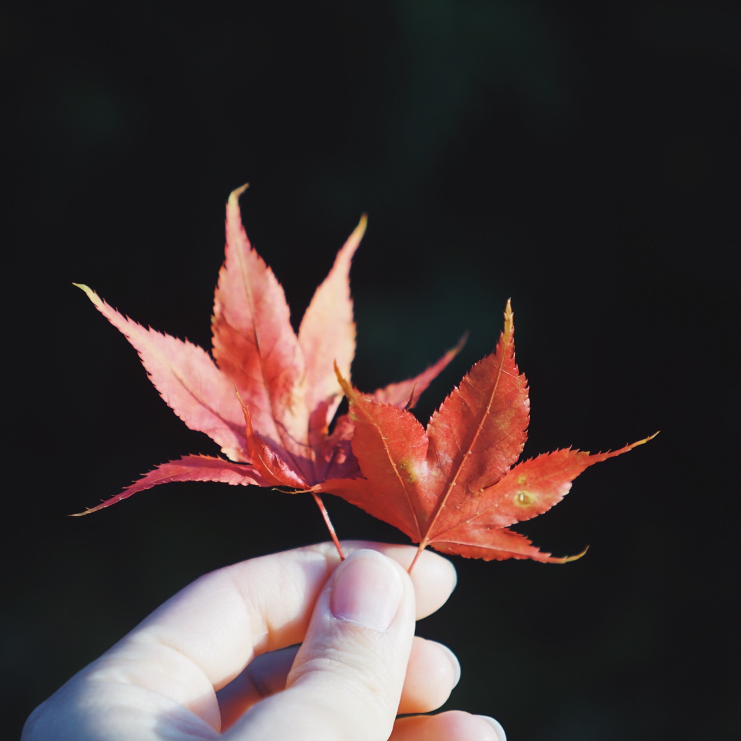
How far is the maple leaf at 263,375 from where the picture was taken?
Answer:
Roughly 5.6 inches.
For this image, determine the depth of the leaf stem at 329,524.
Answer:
Roughly 5.5 inches.
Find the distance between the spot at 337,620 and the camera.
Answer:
Roughly 5.4 inches.
